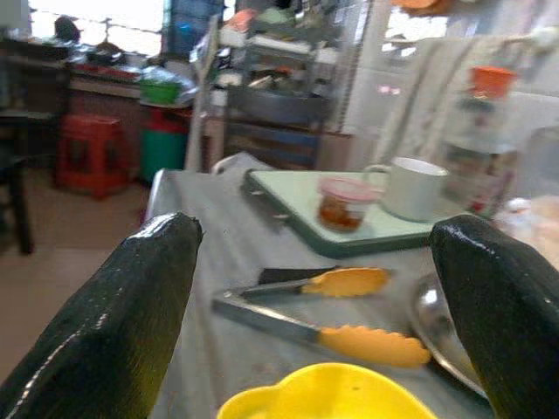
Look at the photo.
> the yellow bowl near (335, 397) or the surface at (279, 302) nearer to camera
the yellow bowl near (335, 397)
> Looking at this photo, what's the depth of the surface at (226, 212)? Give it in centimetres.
approx. 53 cm
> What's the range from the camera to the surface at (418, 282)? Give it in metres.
approx. 0.39 m
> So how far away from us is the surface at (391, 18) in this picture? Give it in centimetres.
approx. 117 cm
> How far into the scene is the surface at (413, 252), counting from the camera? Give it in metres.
approx. 0.52 m
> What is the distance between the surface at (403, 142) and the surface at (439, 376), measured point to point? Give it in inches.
approx. 29 in
